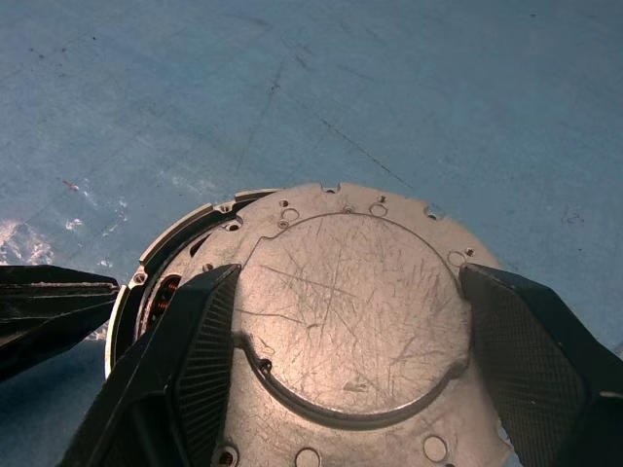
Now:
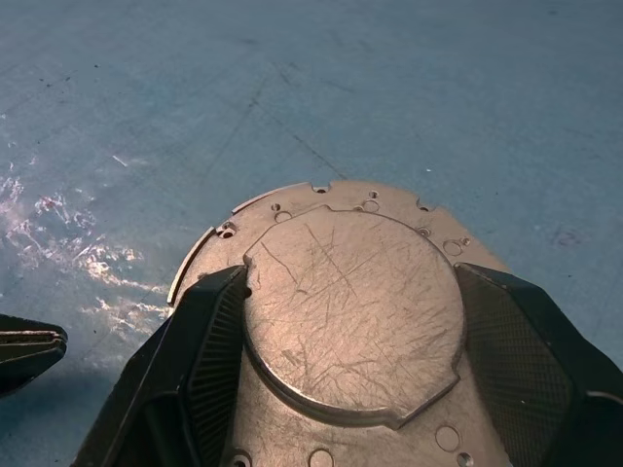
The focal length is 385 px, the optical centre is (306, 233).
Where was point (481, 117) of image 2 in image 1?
[487, 108]
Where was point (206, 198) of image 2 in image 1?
[246, 182]
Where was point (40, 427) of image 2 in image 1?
hidden
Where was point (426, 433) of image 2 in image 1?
moved
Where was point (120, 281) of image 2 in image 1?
hidden
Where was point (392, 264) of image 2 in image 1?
moved
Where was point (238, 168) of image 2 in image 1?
[272, 152]
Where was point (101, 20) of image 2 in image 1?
out of view
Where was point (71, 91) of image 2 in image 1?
[71, 64]
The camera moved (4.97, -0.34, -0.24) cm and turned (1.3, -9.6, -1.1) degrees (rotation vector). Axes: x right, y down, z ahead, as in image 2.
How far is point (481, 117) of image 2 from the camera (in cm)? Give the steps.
Same point in image 1: (487, 108)
Lens distortion: small
Without the rotation = (487, 108) rotated by (-1.3, 9.6, 1.1) degrees = (574, 110)
Parallax in x = 574 - 481 = 93 px
Pixels from centre = 574 - 306 = 268 px
Depth = (focal length × move right - pixels from centre × move ahead) / parallax = (385 × 4.97 - 268 × (-0.24)) / 93 = (1913.45 - (-64.32)) / 93 = 1977.77 / 93 = 21.3 cm
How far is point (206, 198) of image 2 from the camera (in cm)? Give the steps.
Same point in image 1: (246, 182)
Lens distortion: small
Without the rotation = (246, 182) rotated by (-1.3, 9.6, 1.1) degrees = (312, 191)
Parallax in x = 312 - 206 = 106 px
Pixels from centre = 312 - 306 = 6 px
Depth = (focal length × move right - pixels from centre × move ahead) / parallax = (385 × 4.97 - 6 × (-0.24)) / 106 = (1913.45 - (-1.44)) / 106 = 1914.89 / 106 = 18.1 cm
